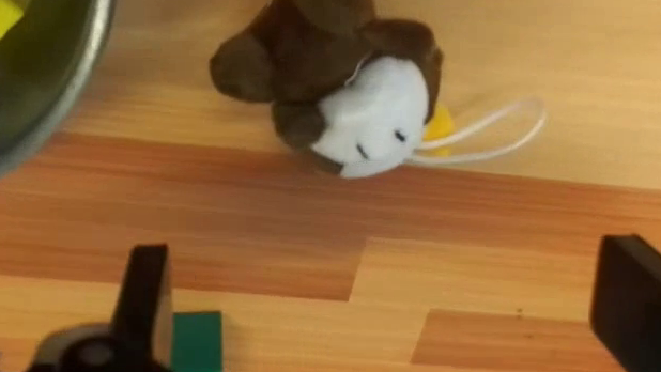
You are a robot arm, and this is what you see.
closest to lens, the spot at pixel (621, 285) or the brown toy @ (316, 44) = The spot at pixel (621, 285)
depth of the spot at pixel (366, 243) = 278 mm
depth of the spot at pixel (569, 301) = 303 mm
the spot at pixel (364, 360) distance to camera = 312 mm
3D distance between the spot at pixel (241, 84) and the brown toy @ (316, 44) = 23 mm
